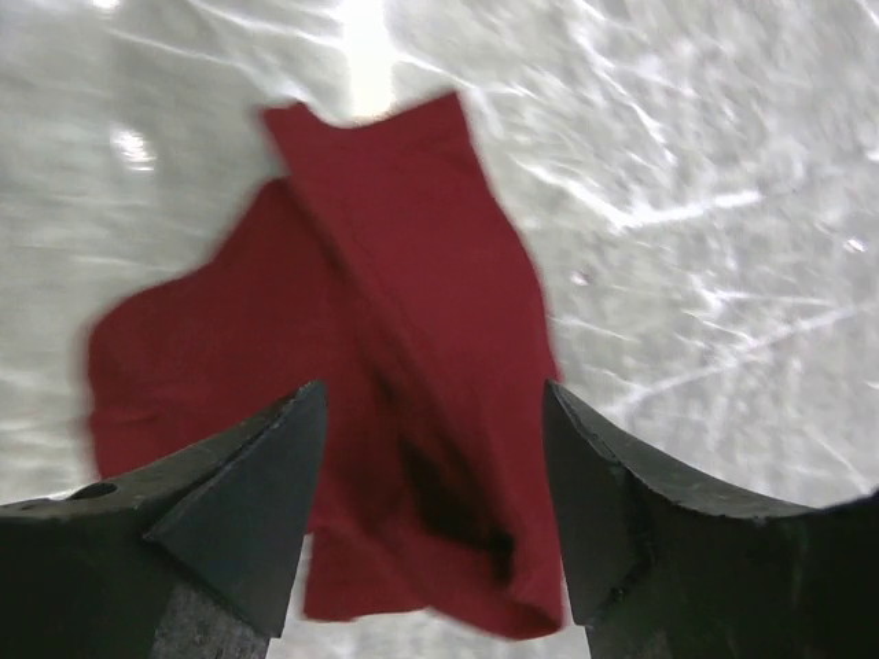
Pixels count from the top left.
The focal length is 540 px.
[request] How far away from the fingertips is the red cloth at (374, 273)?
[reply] 7 centimeters
